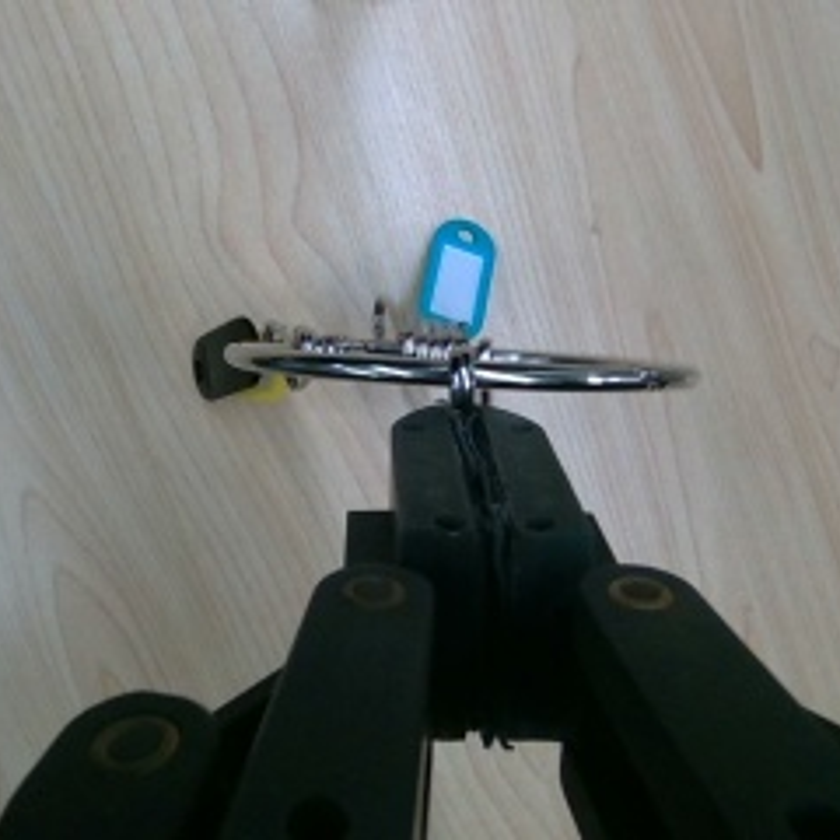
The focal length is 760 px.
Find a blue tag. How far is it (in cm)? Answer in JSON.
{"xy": [460, 253], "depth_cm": 25.2}
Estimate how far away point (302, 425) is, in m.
0.26
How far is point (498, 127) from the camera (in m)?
0.26
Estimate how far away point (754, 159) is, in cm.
26.6
